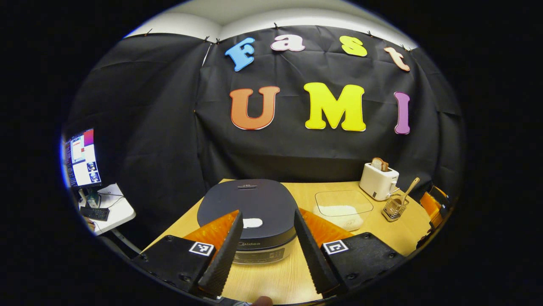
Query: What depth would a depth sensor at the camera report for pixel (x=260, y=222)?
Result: 0.199 meters
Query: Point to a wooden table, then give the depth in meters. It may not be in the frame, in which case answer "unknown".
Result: (x=305, y=191), 0.657 meters
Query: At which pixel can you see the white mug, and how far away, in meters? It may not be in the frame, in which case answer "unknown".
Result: unknown
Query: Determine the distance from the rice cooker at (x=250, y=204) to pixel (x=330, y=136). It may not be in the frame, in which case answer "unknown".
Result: 0.581 meters
